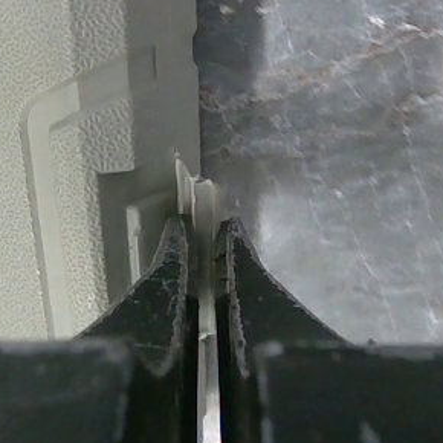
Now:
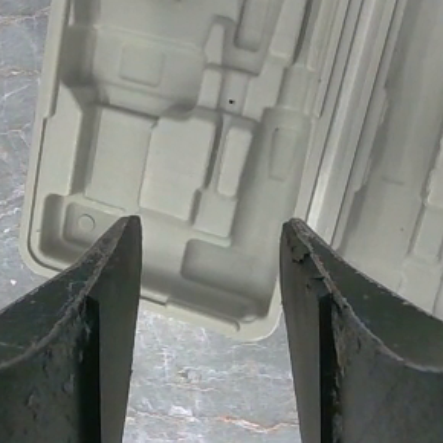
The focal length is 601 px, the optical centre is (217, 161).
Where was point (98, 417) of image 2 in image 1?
on the gripper
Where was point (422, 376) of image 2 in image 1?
on the gripper
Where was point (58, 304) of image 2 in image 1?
on the gripper
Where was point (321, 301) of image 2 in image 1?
on the gripper
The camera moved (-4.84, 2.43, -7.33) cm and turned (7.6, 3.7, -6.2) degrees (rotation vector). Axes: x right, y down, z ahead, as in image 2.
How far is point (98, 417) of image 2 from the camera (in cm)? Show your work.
In image 1: it moves with the camera, so can't triangulate
Estimated depth ≈ 8.9 cm
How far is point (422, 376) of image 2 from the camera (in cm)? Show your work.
In image 1: it moves with the camera, so can't triangulate
Estimated depth ≈ 4.8 cm
